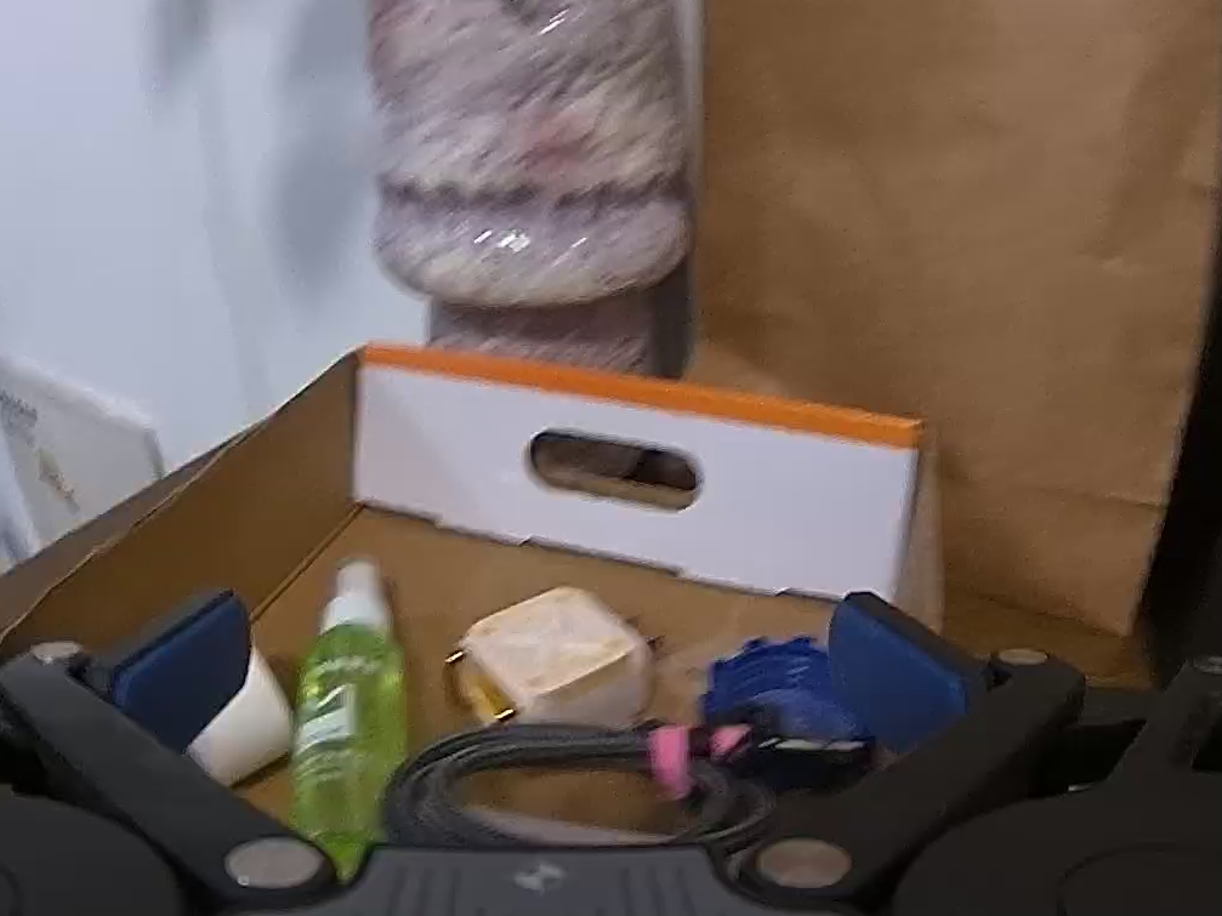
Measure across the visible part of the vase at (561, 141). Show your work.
Real size ≈ 12.0 cm
Edge pixels: (381, 149), (686, 136)
Apparent size = √((686 - 381)² + (149 - 136)²) = 305 px
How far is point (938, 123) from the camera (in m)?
0.282
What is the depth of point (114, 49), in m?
0.631
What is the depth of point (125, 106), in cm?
64.9
